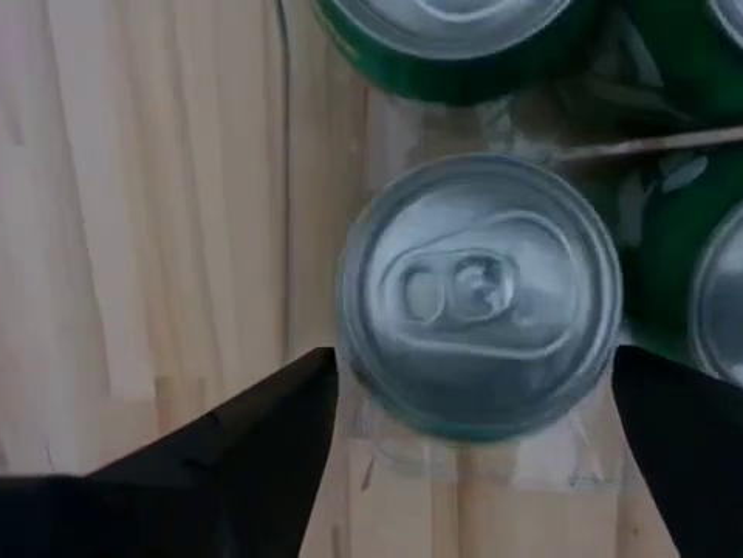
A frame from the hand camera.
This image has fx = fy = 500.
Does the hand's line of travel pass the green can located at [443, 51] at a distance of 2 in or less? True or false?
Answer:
False
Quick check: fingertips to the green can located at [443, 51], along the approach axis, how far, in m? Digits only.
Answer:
0.009
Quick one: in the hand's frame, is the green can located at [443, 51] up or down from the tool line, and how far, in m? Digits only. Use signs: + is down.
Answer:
-0.064
